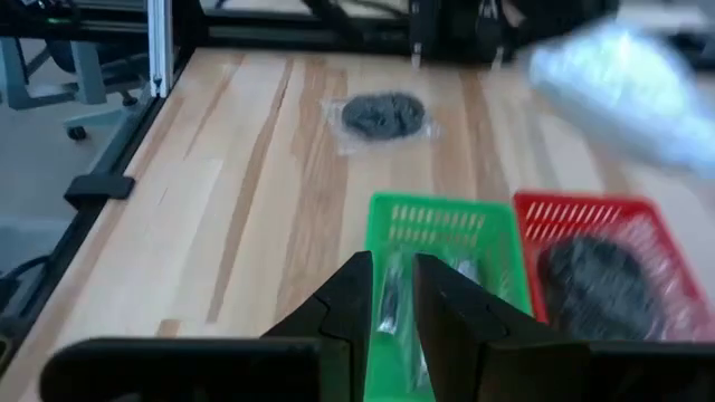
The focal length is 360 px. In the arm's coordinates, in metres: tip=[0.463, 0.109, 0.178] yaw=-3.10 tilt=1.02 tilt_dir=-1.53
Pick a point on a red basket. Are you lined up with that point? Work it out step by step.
Red basket: at (556, 217)
Spot straight below the gripper: (369, 391)
Error right in the image ≈ 0.159 m
Error up in the image ≈ 0.126 m
Image right, in the arm's axes = (cos(yaw), sin(yaw)) = (cos(-3.10), sin(-3.10)) = (-0.999, -0.042)
Image up, in the arm's axes = (-sin(yaw), cos(yaw)) = (0.042, -0.999)
Move = error right × image right + error up × image up = 0.159 × (-0.999, -0.042) + 0.126 × (0.042, -0.999) = (-0.154, -0.133) m
New position = tip + move = (0.463, 0.109) + (-0.154, -0.133) = (0.309, -0.024) m
Distance to move = √((-0.154)² + (-0.133)²) = 0.203 m
Lined up (within 0.02 m)? 0.203 ≥ 0.02, so no
